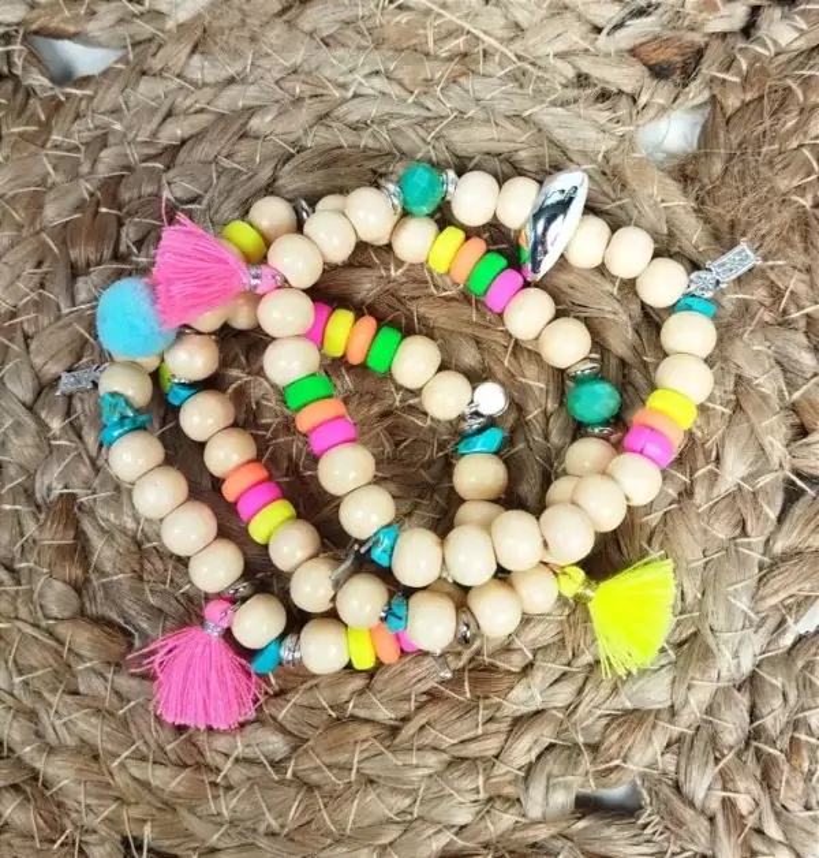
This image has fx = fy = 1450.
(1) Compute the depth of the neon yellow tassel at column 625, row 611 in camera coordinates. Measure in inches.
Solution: 8.2 inches
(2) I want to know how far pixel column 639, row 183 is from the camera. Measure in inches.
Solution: 8.9 inches
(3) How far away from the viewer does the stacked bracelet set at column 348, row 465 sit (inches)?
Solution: 8.5 inches
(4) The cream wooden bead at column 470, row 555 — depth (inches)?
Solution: 8.4 inches
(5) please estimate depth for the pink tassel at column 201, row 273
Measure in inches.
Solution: 8.4 inches
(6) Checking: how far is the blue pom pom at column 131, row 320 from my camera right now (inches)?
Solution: 8.4 inches
